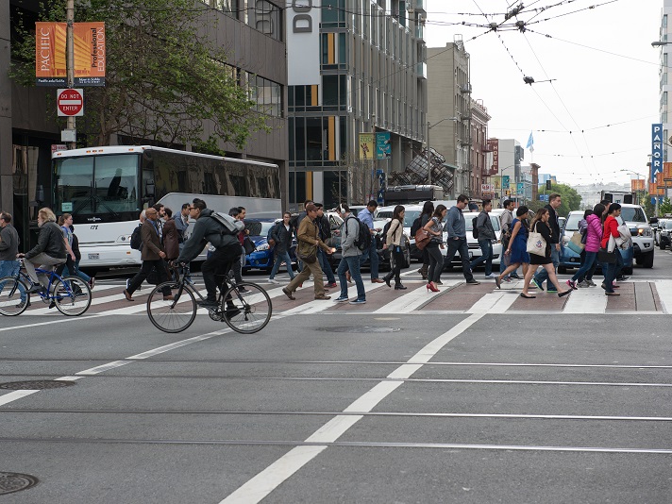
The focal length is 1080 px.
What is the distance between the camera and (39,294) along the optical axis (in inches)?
669

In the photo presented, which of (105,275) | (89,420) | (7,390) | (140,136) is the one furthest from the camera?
(140,136)

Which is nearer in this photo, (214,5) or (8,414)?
(8,414)

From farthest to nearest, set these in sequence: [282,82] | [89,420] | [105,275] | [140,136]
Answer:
[282,82]
[140,136]
[105,275]
[89,420]

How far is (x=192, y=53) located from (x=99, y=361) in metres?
25.8

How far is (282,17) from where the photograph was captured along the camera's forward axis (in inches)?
2127

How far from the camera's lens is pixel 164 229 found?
20.3 meters

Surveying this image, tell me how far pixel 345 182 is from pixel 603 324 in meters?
54.8

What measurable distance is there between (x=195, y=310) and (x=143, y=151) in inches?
576

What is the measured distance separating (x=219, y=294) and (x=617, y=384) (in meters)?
6.22

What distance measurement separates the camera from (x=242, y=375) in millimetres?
10161

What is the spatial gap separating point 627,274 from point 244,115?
49.7 ft

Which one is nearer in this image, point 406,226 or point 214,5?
point 406,226

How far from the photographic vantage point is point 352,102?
228ft

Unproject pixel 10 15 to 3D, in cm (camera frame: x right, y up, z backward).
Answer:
(-1022, 743, -3403)

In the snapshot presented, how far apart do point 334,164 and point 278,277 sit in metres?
44.3

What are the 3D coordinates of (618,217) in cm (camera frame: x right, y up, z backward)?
(522, 64, -2005)

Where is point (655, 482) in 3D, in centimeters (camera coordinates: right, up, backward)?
(172, -124, -585)

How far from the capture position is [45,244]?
669 inches

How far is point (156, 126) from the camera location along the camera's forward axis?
36510 mm

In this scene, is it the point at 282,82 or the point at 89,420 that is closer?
the point at 89,420

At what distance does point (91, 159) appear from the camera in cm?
2787

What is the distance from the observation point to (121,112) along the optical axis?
33258 millimetres
